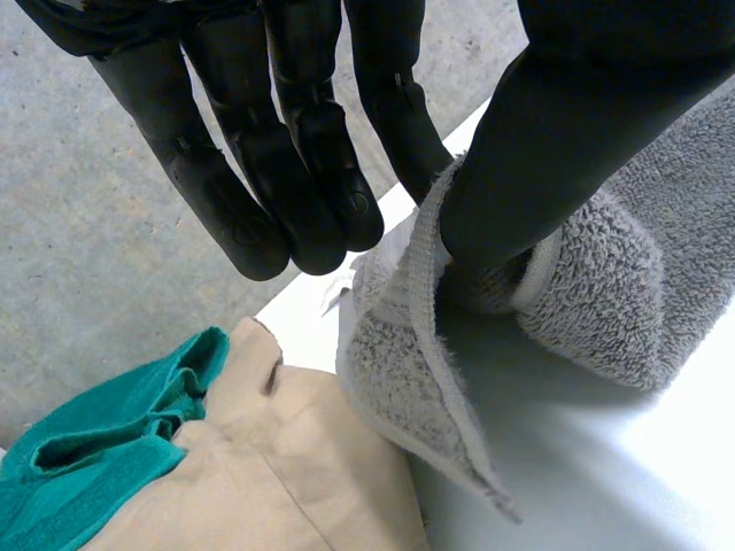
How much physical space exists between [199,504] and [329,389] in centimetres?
9.4

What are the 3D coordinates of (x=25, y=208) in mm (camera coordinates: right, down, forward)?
(-376, -78, 489)

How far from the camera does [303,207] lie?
12.5cm

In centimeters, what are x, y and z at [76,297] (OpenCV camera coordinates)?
(-34.8, 2.2, 53.3)

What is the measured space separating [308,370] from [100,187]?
370mm

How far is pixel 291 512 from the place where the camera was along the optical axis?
202mm

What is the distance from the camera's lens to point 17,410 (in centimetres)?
53.9

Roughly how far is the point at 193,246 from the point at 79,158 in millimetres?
154

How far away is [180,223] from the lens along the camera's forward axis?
55.9cm

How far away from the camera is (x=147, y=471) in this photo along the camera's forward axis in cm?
29.2

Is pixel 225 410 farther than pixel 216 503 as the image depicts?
Yes

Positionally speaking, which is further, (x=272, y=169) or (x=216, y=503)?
(x=216, y=503)

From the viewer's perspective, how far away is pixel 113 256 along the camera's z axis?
1.764ft

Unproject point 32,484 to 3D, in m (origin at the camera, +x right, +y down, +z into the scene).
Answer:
(-0.239, 0.146, 0.318)

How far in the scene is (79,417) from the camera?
1.416 feet

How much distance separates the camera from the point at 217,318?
0.600 m

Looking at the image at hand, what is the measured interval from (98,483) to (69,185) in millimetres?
349

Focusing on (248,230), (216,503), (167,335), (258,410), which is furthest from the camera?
(167,335)

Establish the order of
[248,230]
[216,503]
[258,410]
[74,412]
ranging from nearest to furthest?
[248,230] → [216,503] → [258,410] → [74,412]

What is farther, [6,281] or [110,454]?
[6,281]

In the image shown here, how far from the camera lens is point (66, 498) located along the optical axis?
0.299 meters

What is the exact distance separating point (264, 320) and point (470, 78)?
452mm

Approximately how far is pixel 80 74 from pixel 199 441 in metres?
0.422
